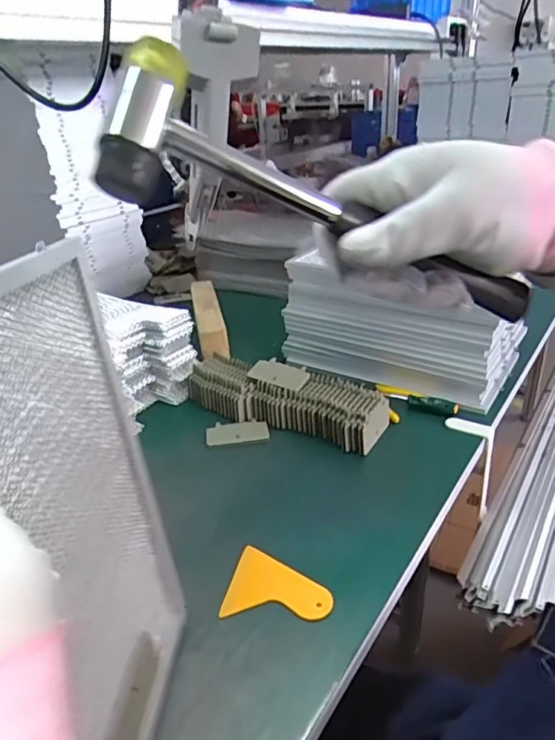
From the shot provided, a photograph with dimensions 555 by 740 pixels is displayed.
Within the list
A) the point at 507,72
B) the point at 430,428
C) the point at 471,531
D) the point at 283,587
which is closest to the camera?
the point at 283,587

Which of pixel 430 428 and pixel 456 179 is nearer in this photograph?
pixel 456 179

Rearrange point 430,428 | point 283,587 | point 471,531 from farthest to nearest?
point 471,531 → point 430,428 → point 283,587

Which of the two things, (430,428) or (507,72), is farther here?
(507,72)

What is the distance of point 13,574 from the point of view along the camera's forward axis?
0.199 m

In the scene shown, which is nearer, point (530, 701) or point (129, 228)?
point (530, 701)

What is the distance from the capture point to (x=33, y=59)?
98.0 centimetres

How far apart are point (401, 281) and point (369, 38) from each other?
1.432m

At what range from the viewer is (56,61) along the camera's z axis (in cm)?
96.7

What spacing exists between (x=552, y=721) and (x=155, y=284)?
3.893ft

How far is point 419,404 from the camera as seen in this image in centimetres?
77.3

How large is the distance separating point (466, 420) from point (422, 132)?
992mm

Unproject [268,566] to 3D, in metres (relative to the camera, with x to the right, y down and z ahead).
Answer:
(-0.009, 0.196, 0.535)

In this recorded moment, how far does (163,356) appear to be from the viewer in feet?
2.644

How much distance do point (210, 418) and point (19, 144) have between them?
753 mm

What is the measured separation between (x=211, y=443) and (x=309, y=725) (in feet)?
1.249

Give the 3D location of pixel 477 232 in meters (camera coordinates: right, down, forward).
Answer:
(0.085, -0.058, 0.228)

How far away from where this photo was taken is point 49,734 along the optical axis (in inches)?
7.10

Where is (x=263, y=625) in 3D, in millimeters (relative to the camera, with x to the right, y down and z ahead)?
(-12, 229, 482)

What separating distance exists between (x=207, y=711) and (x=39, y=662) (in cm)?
28.5

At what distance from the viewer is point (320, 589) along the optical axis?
0.512 m

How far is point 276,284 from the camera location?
1.197 metres

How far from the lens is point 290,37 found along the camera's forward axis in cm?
125.6
